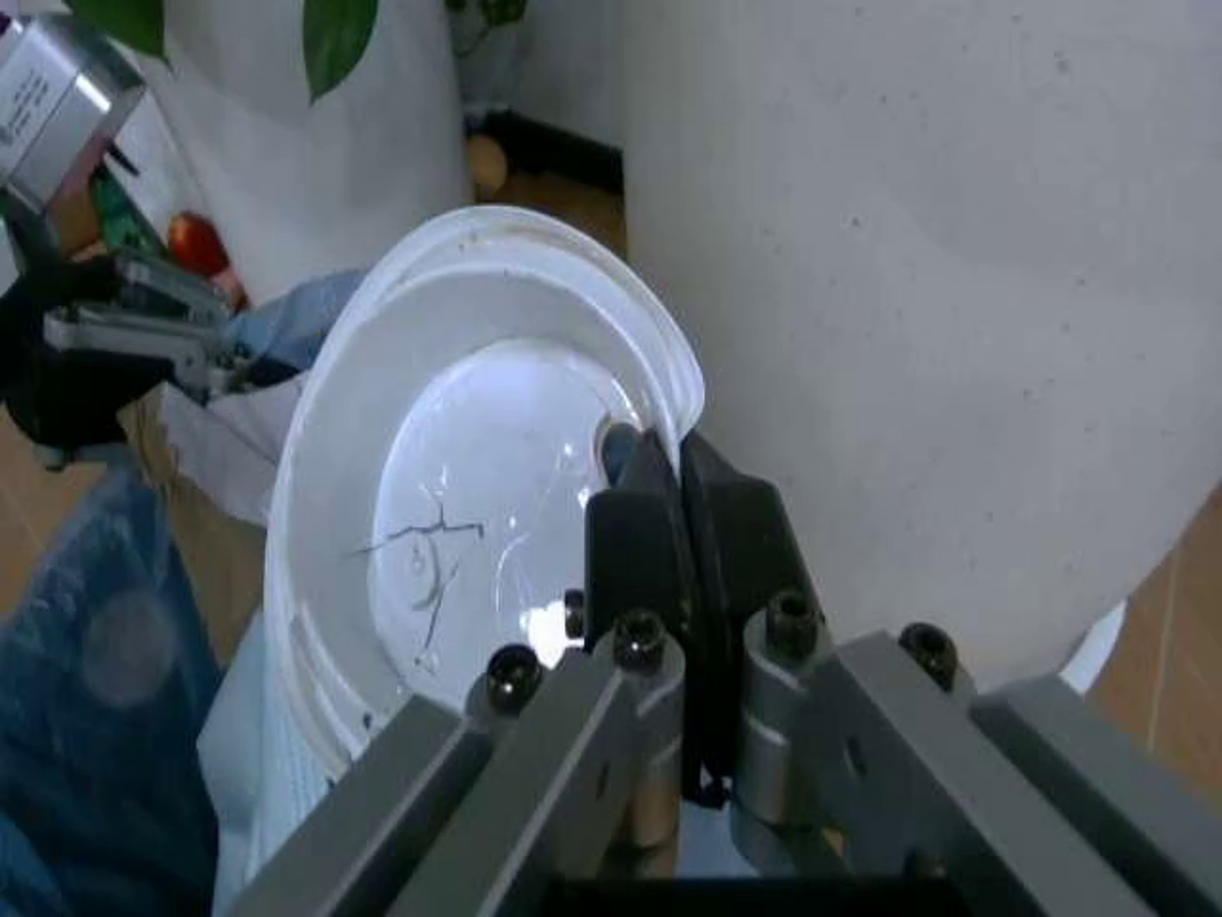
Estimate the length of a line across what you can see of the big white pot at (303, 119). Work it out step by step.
Real size ≈ 32.1 cm
Edges: (189, 160), (454, 67)
Size in pixels = √((454 - 189)² + (160 - 67)²) = 281 px
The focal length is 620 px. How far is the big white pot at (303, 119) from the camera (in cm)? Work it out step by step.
Depth = focal length · real size / size in pixels = 620 · 32.1 / 281 = 70.8 cm
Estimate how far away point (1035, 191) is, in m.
0.21
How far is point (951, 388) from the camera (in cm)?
26.5
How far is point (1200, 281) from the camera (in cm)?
22.3
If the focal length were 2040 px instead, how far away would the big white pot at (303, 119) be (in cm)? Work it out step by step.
Depth = focal length · real size / size in pixels = 2040 · 32.1 / 281 = 233.0 cm
